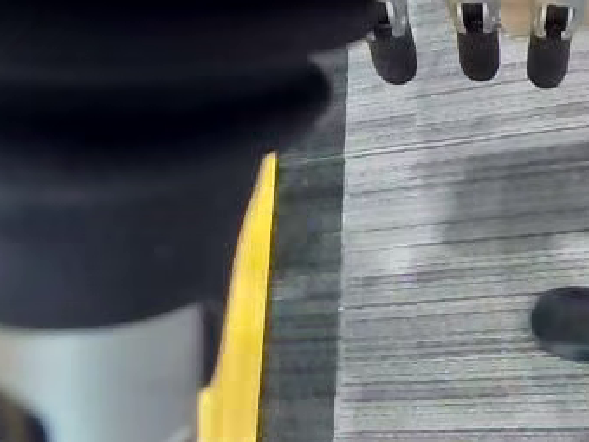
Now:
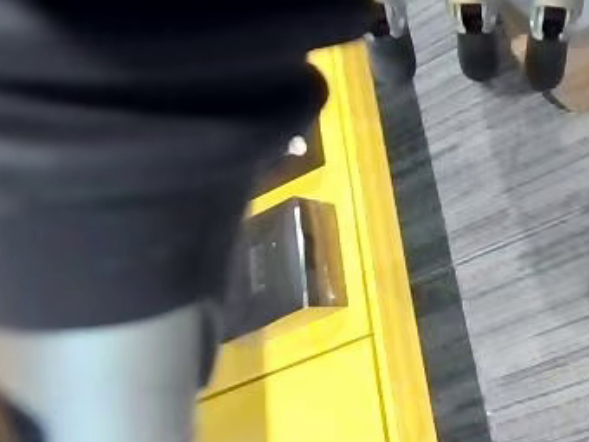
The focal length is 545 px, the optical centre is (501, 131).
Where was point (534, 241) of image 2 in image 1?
[432, 154]
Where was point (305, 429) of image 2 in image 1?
hidden
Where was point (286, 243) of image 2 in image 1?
hidden
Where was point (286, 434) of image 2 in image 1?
hidden
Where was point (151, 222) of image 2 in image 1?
on the gripper
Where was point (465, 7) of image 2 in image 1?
on the gripper
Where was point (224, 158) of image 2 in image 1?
on the gripper
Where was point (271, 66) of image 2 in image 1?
on the gripper
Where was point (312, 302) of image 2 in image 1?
hidden
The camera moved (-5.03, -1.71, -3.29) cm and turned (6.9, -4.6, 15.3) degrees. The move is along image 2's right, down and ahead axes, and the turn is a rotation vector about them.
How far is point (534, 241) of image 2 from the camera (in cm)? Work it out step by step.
Match in image 1: (432, 154)
Lens distortion: small
With the camera's turn undone = (432, 154) rotated by (-6.9, 4.6, -15.3) degrees = (492, 231)
Parallax in x = 492 − 534 = -42 px
Pixels from centre = 492 − 501 = -9 px
Depth = (focal length × move right − pixels from centre × move ahead) / parallax = (545 × (-5.03) − (-9) × (-3.29)) / (-42) = (-2741.35 − 29.61) / (-42) = -2770.96 / (-42) = 66.0 cm
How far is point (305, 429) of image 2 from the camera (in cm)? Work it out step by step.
Match in image 1: hidden, so can't triangulate
Depth ≈ 53.5 cm
